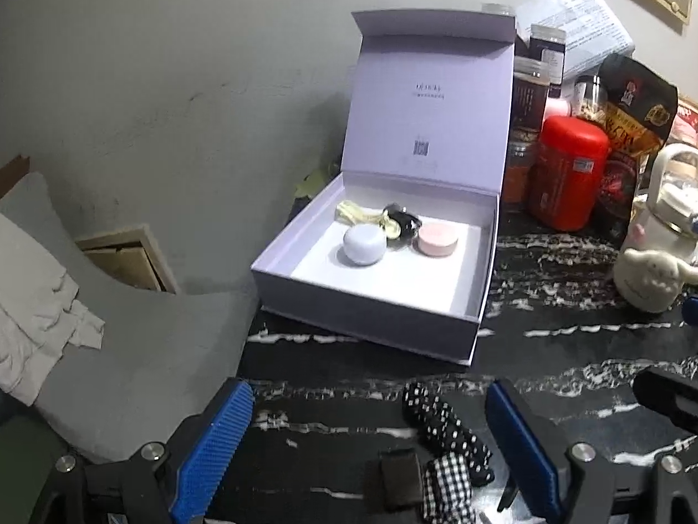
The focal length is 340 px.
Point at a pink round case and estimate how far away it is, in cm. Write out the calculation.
Position in the image: (436, 240)
Endpoints: (417, 236), (457, 242)
Apparent span = sqrt((457 - 417)^2 + (242 - 236)^2) = 40 px
Physical span ≈ 5.0 cm
Depth = focal length * physical span / apparent span = 340 * 5.0 / 40 = 42.5 cm
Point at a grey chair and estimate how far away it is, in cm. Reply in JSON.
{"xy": [121, 351], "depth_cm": 63.9}
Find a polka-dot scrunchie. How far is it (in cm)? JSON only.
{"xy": [445, 429], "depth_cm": 23.2}
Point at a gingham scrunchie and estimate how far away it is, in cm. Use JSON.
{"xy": [452, 518], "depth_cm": 17.8}
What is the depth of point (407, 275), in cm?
39.0
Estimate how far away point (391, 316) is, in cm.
29.4
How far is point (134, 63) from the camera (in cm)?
45.7
